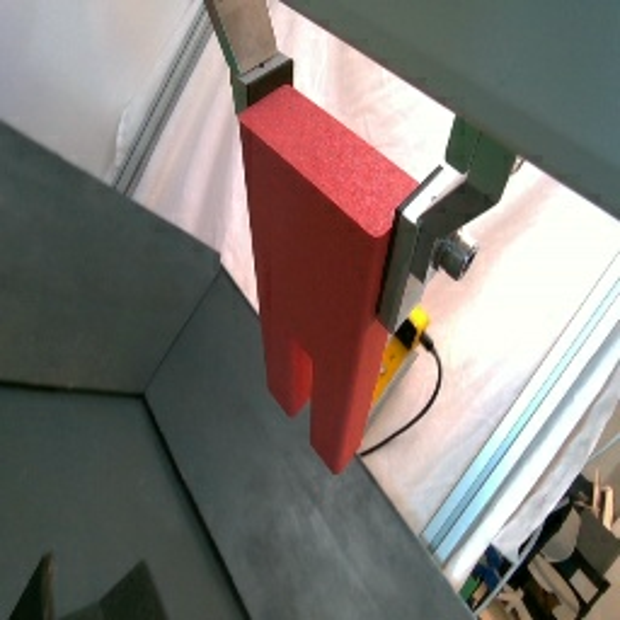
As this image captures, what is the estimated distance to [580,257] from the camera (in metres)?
0.53

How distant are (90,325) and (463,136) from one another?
1.627 ft

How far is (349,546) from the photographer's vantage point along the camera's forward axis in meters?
0.46

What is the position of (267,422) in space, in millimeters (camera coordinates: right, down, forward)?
(-50, 117, 537)

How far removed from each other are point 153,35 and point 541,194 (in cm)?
92.4

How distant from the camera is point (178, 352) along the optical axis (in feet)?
1.92

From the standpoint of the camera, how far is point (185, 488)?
1.593ft

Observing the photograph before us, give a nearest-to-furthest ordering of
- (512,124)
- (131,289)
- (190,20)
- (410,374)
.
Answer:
1. (512,124)
2. (131,289)
3. (410,374)
4. (190,20)

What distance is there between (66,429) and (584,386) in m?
0.63

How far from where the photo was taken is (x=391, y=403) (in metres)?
0.62

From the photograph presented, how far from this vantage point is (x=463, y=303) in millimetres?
588

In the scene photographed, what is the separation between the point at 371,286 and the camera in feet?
0.37

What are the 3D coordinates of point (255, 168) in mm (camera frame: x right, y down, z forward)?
(-16, -37, 129)

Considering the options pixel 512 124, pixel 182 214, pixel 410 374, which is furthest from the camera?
pixel 182 214

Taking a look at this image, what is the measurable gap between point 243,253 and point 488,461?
0.52m

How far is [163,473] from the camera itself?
0.48 meters

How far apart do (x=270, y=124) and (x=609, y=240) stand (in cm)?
58.9

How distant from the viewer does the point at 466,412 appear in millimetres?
559

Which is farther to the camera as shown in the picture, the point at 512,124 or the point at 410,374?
the point at 410,374

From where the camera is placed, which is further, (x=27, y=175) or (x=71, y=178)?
(x=71, y=178)

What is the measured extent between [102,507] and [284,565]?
206 mm

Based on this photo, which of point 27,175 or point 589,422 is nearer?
point 27,175

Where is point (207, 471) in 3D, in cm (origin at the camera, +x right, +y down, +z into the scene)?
(-12.4, 15.4, 49.0)
